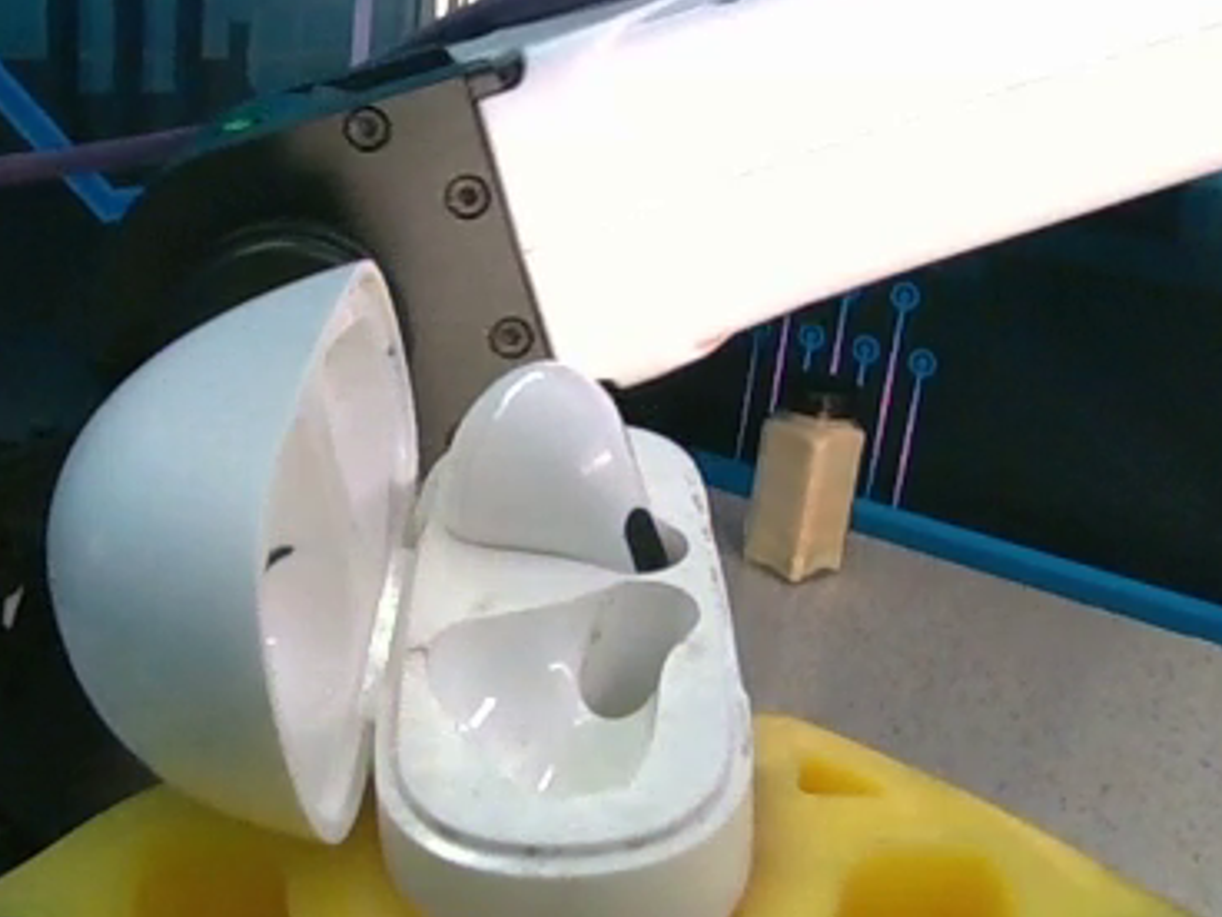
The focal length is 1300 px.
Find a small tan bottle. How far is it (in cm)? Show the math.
Pixel: (801, 486)
Edge pixels: (788, 579), (817, 412)
Size in the image = √((817 − 788)² + (579 − 412)²) = 169 px
Physical size ≈ 9.3 cm
Depth = focal length × physical size ÷ size in the image = 1300 × 9.3 ÷ 169 = 71.5 cm
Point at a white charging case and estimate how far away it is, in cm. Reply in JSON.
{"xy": [569, 775], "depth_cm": 6.7}
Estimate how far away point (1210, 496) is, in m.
0.73
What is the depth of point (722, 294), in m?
0.20
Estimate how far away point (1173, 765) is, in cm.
55.0
